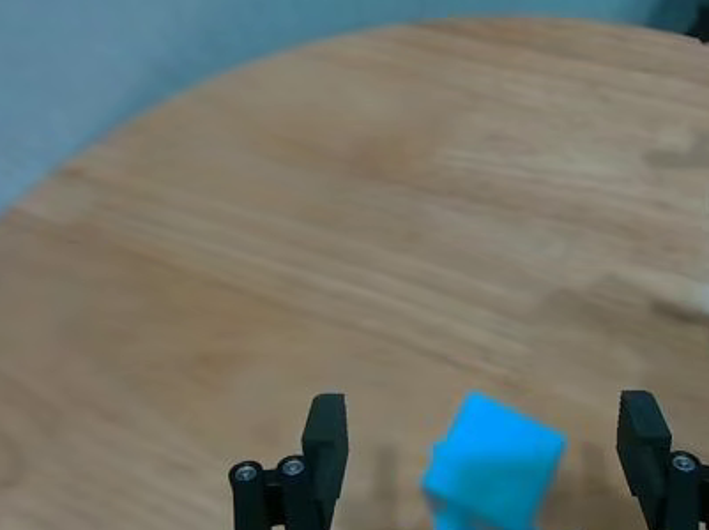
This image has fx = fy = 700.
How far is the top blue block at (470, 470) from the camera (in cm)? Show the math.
True size ≈ 3.1 cm
Opposite edges: (430, 457), (545, 494)
Size in the image = √((545 − 430)² + (494 − 457)²) = 121 px
Distance = focal length × true size / size in the image = 700 × 3.1 / 121 = 17.9 cm
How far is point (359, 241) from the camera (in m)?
0.335
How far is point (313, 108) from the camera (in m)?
0.387
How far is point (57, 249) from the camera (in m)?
0.346
